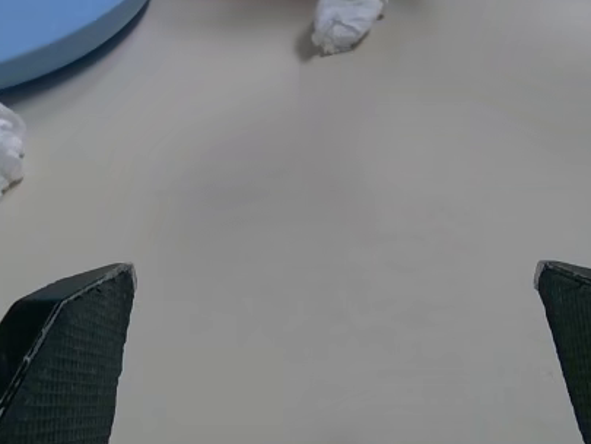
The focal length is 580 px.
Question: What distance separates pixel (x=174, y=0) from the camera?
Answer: 32.8 centimeters

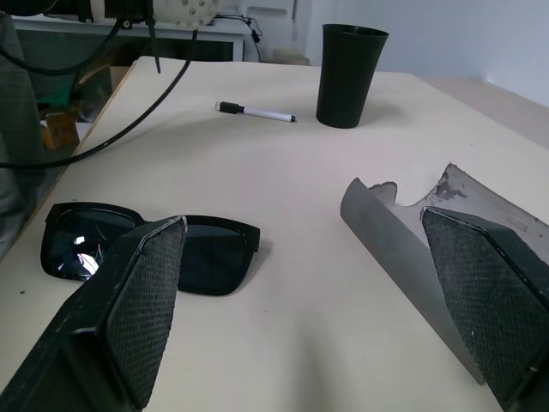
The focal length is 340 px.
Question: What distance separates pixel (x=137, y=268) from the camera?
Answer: 6.7 centimeters

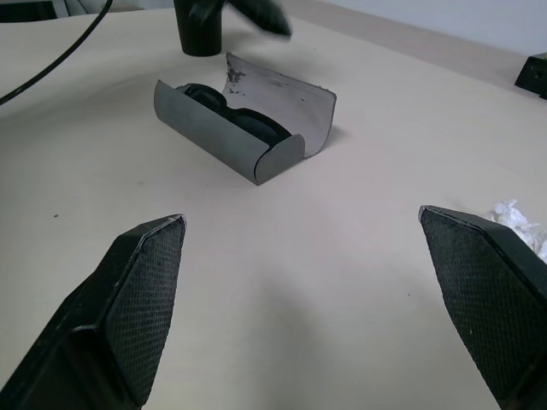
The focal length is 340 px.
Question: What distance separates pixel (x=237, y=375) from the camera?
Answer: 15.1 centimeters

